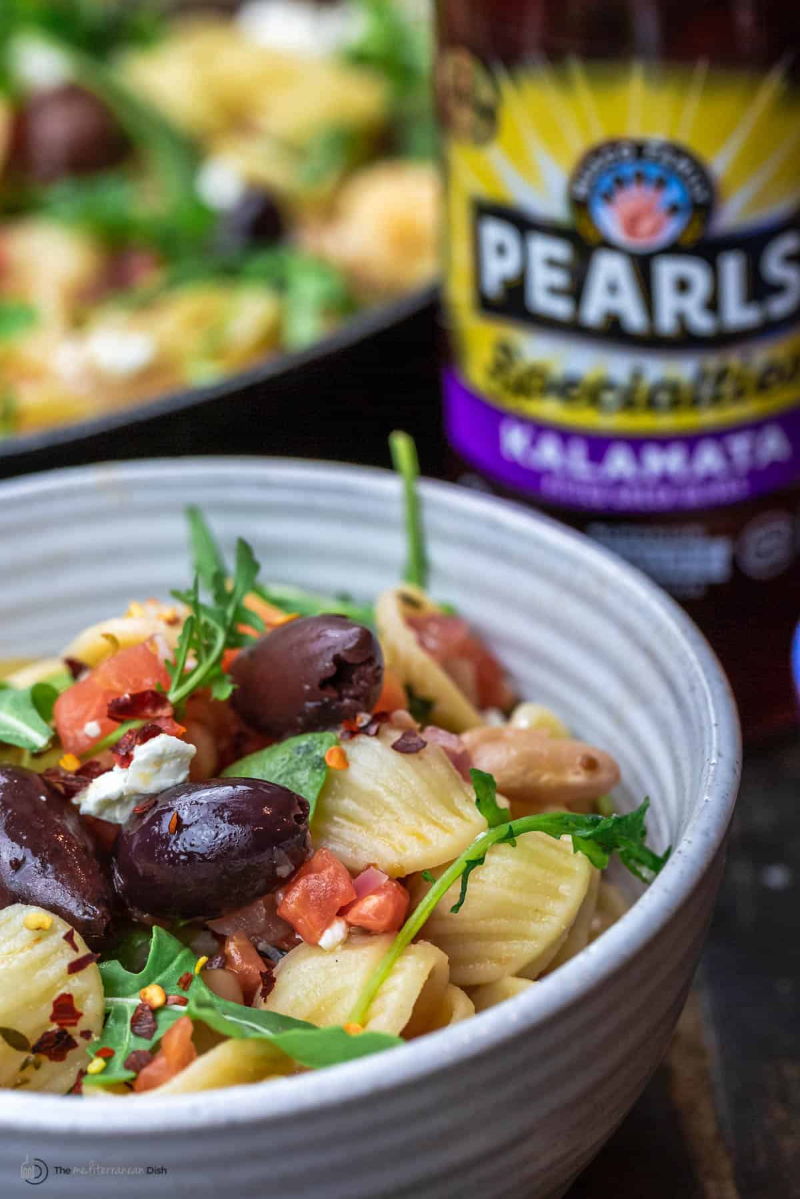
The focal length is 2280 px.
How much jaw opening does the cannellini bean at (543, 767) require, in centimetres? Roughly is fine. Spell it out.
=> one centimetre
How long would the kalamata olive at (210, 848) be if I held it up to a ruler, in centimetres? Roughly is fine. Spell it out.
=> two centimetres
Let me know whether the kalamata olive at (210, 848) exceeds 3.4 centimetres in width. Reply YES or NO.
=> NO
How long is the cannellini bean at (543, 767) in reality, in centimetres? Roughly is fine. Spell it out.
=> two centimetres
Is the width of the diced tomato at (107, 689) above 3 centimetres? Reply YES or NO.
=> NO
